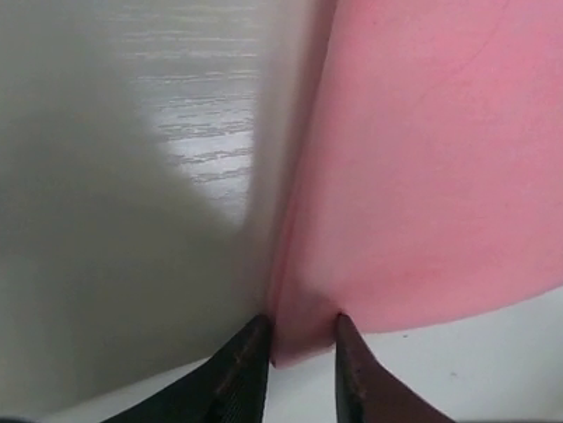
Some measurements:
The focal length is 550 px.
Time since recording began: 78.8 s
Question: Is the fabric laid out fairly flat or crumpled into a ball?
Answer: It is laid out fairly flat.

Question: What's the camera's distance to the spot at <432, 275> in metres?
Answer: 0.175m

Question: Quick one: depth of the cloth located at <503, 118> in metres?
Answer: 0.156m

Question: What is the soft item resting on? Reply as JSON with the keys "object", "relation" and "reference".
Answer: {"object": "pink cloth", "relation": "on", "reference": "pale wood-grain surface"}

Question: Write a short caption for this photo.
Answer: Two dark gripper fingers close in on the corner of a pink cloth lying on a pale surface.

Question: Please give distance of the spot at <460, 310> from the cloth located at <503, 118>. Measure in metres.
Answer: 0.075m

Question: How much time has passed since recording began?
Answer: 78.8 s have passed since recording began.

